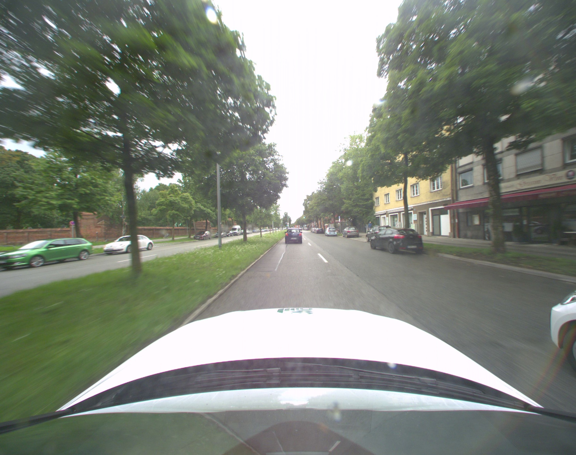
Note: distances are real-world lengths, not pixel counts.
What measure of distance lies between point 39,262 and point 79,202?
6593 mm

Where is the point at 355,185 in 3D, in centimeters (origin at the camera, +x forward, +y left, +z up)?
(4305, -1261, 811)

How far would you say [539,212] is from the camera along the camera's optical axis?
1327 centimetres

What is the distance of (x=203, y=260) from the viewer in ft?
28.6

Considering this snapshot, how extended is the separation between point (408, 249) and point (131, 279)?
12255 mm

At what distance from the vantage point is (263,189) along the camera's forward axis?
17.8 metres

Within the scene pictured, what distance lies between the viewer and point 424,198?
23.0 metres

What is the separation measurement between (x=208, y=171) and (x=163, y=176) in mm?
1643

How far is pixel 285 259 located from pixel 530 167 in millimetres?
15573

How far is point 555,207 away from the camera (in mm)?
11722

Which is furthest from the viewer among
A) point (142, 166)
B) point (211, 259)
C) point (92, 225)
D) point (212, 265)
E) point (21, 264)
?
point (92, 225)

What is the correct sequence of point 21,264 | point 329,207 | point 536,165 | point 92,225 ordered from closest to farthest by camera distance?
1. point 21,264
2. point 536,165
3. point 92,225
4. point 329,207

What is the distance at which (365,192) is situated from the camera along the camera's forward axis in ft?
122

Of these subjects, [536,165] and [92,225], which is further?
[92,225]

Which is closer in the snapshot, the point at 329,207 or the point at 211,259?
the point at 211,259

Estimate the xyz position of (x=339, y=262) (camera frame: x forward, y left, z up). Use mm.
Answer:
(9165, -2002, -1513)

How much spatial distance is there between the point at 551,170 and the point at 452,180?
7.04 metres

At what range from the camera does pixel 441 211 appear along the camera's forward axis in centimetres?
2060

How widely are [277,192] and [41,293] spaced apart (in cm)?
1333

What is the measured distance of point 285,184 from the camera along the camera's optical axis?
1657 centimetres

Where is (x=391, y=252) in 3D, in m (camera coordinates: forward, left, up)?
(12.17, -5.59, -1.44)

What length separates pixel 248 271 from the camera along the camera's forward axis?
7458 millimetres

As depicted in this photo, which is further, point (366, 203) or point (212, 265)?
point (366, 203)
